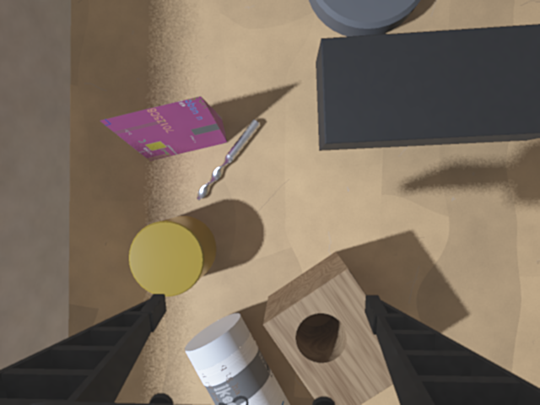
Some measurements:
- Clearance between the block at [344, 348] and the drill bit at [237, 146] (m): 0.09
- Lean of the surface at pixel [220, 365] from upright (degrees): 85
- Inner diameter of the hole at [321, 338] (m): 0.03
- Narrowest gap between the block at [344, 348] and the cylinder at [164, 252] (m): 0.05
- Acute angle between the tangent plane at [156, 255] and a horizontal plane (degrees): 0
